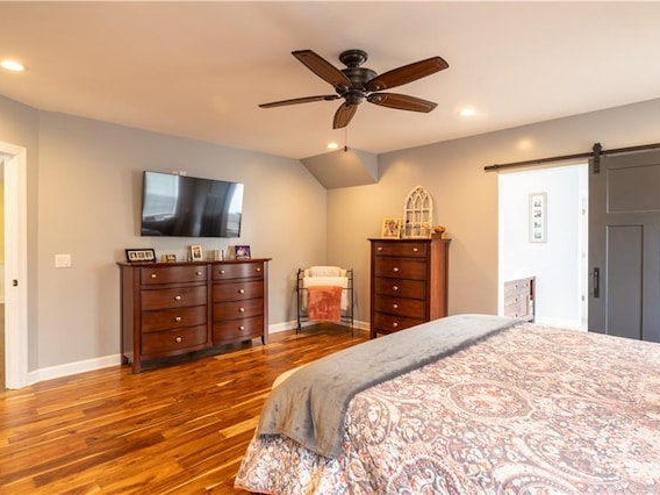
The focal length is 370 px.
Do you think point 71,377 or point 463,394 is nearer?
point 463,394

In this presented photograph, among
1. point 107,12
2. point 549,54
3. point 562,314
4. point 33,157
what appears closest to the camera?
point 107,12

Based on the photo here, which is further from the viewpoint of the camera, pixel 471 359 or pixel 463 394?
pixel 471 359

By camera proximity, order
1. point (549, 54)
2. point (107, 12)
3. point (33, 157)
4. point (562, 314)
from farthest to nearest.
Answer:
1. point (562, 314)
2. point (33, 157)
3. point (549, 54)
4. point (107, 12)

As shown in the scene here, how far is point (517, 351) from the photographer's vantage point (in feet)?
6.69

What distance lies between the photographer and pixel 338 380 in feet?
5.05

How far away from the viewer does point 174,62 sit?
2394 millimetres

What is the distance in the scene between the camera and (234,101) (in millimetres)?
3108

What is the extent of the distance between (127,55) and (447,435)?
268 cm

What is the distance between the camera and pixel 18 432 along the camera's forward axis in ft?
7.87

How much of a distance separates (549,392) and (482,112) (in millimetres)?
2719

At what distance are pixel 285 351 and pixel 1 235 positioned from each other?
24.2ft

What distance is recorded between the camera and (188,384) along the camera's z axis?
326 cm

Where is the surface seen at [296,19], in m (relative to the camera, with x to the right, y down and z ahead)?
(-0.18, -1.20, 1.94)

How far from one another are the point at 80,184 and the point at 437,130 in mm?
3683

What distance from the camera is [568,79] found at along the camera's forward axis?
276 centimetres

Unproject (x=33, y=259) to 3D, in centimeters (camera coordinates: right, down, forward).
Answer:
(-266, 11, 323)

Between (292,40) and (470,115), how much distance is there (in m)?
2.08

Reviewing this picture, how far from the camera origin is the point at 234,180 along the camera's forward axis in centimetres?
471

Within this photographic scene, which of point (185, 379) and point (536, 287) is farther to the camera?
point (536, 287)

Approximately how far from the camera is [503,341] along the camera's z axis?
224 centimetres

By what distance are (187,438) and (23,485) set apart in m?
0.83

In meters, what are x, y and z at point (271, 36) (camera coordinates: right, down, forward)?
(-0.34, -1.20, 2.11)
